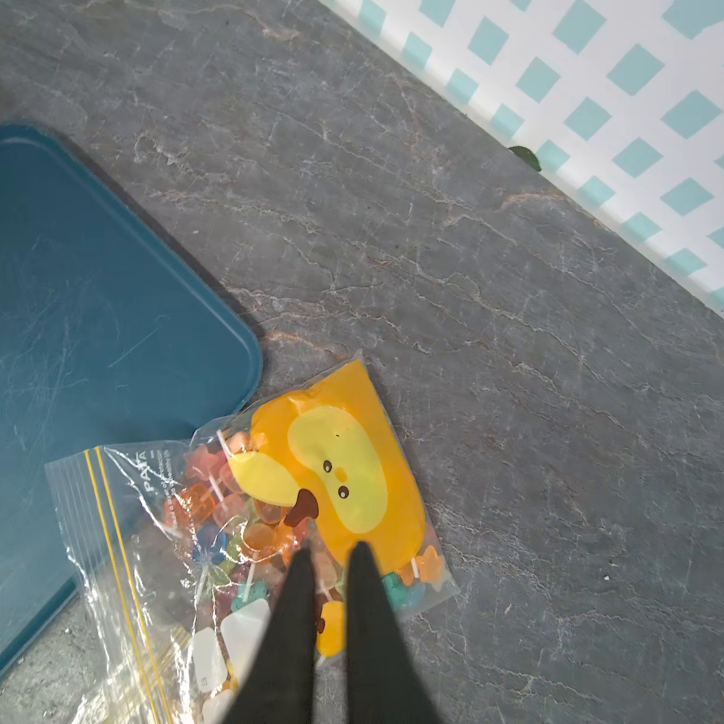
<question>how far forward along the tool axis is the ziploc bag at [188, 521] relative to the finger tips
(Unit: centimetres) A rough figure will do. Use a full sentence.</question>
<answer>Moving straight along its axis, the tool tip reaches the level of the ziploc bag after 12 cm.</answer>
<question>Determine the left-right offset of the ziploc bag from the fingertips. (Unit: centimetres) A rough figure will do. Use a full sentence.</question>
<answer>The side offset from the fingertips to the ziploc bag works out to 9 cm left.</answer>
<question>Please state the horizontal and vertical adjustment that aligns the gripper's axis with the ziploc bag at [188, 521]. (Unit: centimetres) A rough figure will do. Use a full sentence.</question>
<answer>To center the ziploc bag at [188, 521] on the tool axis, the gripper moves 9 cm left and 12 cm down.</answer>
